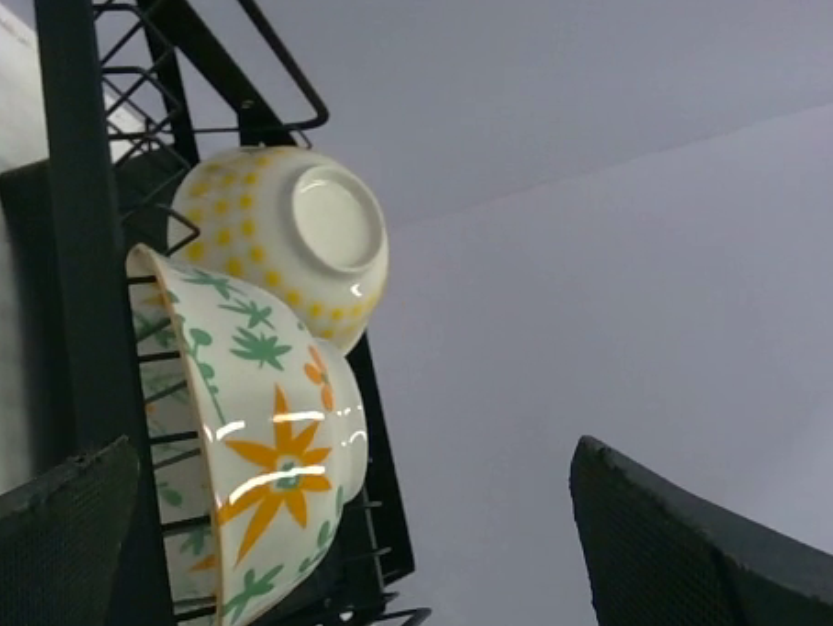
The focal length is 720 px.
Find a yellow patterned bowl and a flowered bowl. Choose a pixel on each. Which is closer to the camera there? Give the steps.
Yellow patterned bowl: pixel (288, 221), depth ≈ 31.2 cm
Flowered bowl: pixel (276, 406), depth ≈ 17.6 cm
Compare the depths: 17.6 < 31.2
Answer: flowered bowl
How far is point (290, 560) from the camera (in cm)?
18.4
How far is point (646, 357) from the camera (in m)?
0.959
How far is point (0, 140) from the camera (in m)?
0.411
